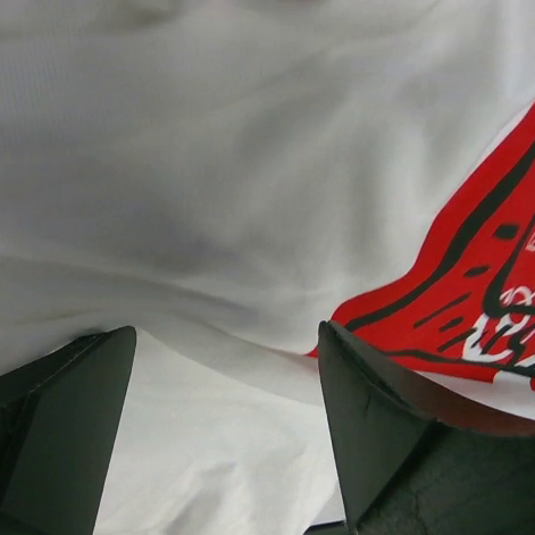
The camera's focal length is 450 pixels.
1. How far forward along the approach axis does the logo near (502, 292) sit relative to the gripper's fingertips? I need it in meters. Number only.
0.040
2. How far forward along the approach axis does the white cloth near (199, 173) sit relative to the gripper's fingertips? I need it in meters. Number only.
0.012
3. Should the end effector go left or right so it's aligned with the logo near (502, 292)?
right
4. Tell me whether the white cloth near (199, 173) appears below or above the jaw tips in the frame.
Above.
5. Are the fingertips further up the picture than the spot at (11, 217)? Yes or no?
No.
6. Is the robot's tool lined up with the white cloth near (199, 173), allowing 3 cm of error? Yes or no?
No.
